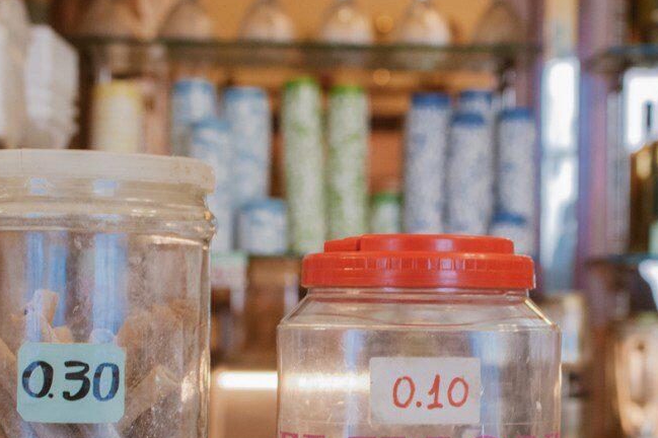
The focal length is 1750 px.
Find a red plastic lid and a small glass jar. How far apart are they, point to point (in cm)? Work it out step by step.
Red plastic lid: at (420, 264), depth ~ 81.4 cm
Small glass jar: at (76, 369), depth ~ 81.3 cm
Difference across the image ~ 16.7 cm
Depth difference = 81.4 - 81.3 = 0.1 cm
Total distance = sqrt(difference across the image**2 + depth difference**2) = sqrt(16.7**2 + 0.1**2) = 16.7 cm
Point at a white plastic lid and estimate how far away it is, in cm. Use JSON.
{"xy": [78, 167], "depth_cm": 82.9}
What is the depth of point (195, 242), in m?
0.855
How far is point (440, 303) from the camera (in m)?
0.826
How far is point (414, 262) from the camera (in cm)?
81.4
